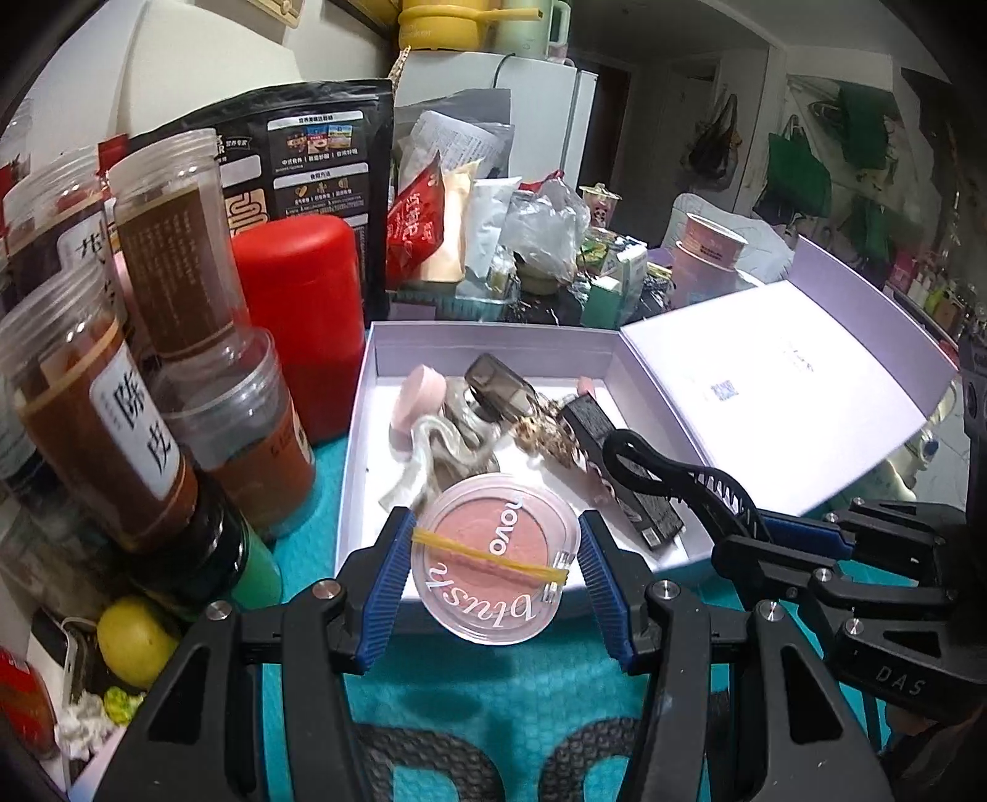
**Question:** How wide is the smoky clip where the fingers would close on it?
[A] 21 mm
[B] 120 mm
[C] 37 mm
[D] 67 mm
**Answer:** [C] 37 mm

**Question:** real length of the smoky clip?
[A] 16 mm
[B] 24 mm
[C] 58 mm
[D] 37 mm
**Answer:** [C] 58 mm

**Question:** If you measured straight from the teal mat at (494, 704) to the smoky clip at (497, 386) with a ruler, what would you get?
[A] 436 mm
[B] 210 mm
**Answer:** [B] 210 mm

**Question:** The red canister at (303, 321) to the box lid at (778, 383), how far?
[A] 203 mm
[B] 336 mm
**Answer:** [B] 336 mm

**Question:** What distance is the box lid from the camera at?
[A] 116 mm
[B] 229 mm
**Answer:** [B] 229 mm

